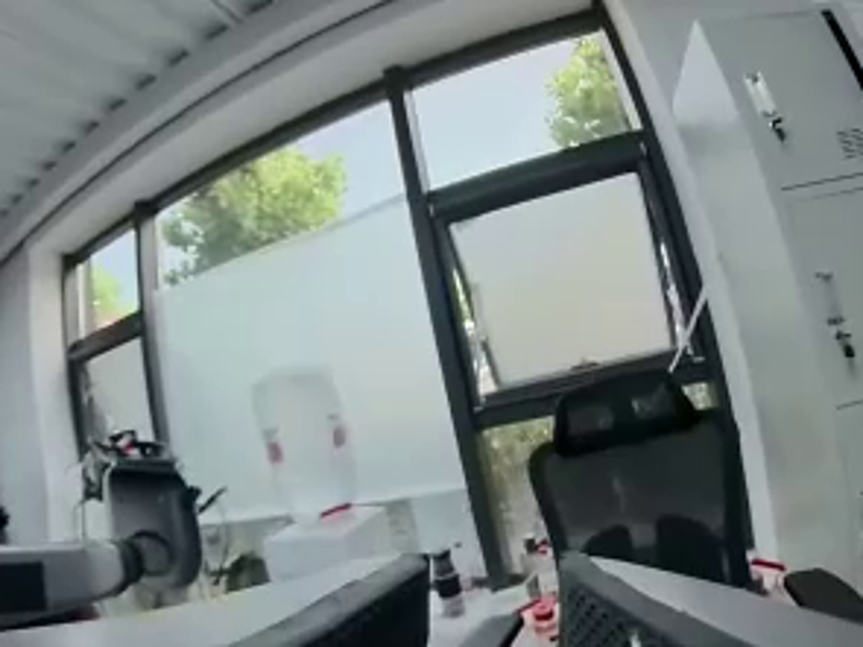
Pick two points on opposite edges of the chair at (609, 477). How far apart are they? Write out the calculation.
True size ≈ 50.5 cm
Endpoints: (530, 477), (741, 477)
Size in pixels = 741 - 530 = 211 px
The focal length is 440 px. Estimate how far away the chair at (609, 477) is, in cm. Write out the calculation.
Distance = focal length * true size / size in pixels = 440 * 50.5 / 211 = 105.3 cm
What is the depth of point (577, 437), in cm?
106.4
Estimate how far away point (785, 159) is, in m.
0.753
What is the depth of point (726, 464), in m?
0.921
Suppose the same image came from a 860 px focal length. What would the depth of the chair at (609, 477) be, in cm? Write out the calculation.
Distance = focal length * true size / size in pixels = 860 * 50.5 / 211 = 205.8 cm
